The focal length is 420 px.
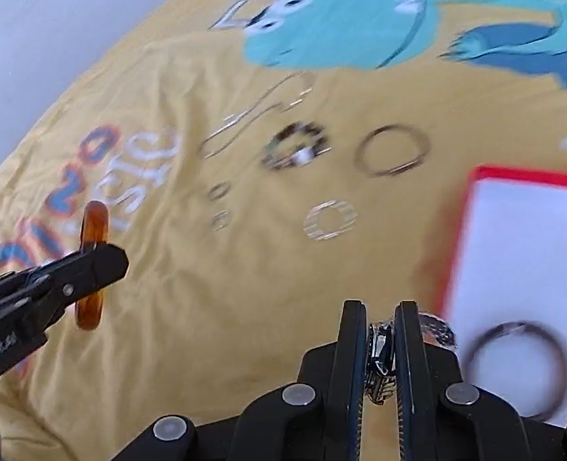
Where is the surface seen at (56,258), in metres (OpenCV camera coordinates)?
(-0.292, 0.038, 0.471)

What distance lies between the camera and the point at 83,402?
339mm

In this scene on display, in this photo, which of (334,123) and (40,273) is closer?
(40,273)

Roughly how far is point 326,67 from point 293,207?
231 mm

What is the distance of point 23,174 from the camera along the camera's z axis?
69.6 cm

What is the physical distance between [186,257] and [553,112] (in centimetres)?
39.7

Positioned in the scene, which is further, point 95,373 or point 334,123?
point 334,123

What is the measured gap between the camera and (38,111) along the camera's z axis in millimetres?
1508

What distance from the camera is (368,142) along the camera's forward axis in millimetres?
415

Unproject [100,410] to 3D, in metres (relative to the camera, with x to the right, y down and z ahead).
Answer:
(-0.174, 0.161, 0.328)

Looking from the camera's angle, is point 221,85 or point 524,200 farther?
point 221,85

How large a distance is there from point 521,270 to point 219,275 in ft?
0.844

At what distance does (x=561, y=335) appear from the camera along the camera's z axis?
0.232 meters

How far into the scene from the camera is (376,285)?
0.315 m

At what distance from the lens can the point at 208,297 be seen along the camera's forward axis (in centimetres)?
36.5

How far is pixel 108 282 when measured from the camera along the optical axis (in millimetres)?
194

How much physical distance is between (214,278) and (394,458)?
22.1 cm
